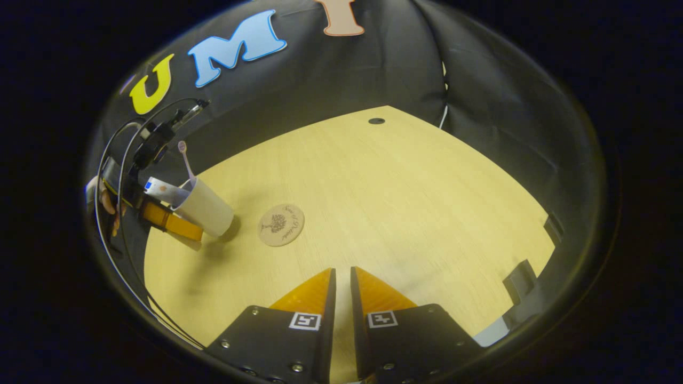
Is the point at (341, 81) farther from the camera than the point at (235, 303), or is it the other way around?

the point at (341, 81)

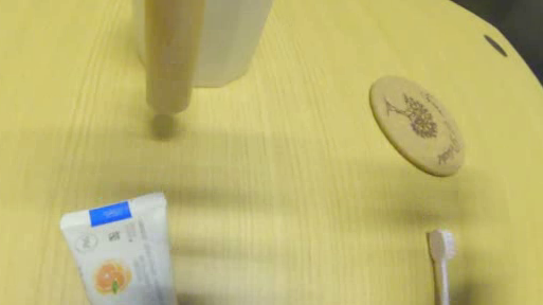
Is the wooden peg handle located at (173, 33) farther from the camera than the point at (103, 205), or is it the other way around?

the point at (103, 205)

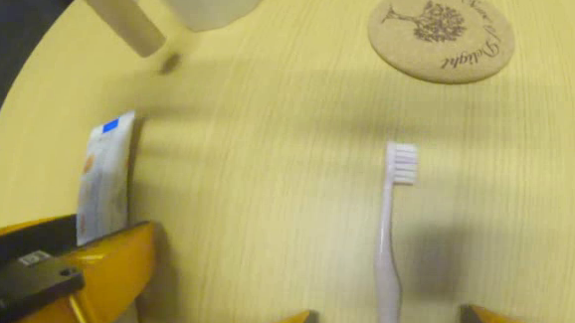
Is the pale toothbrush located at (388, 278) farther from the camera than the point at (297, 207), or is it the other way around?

the point at (297, 207)

